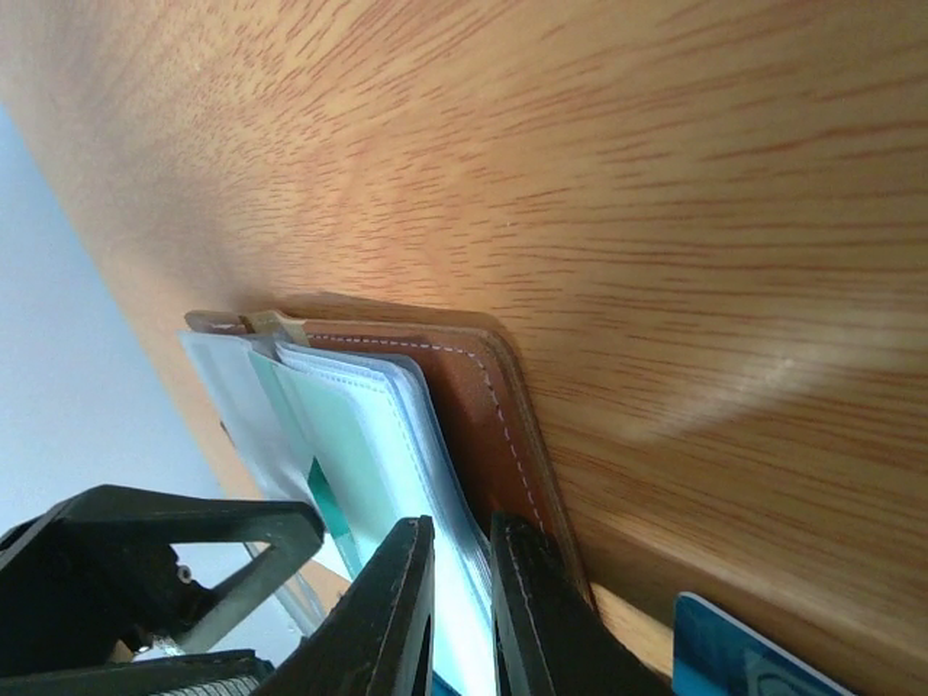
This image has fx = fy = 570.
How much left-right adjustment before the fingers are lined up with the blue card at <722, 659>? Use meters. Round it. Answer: 0.03 m to the right, approximately.
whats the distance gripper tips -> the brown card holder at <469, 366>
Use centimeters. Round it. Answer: Roughly 3 cm.
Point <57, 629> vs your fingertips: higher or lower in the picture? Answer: In the picture, point <57, 629> appears lower than the fingertips.
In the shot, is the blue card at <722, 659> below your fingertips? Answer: Yes.
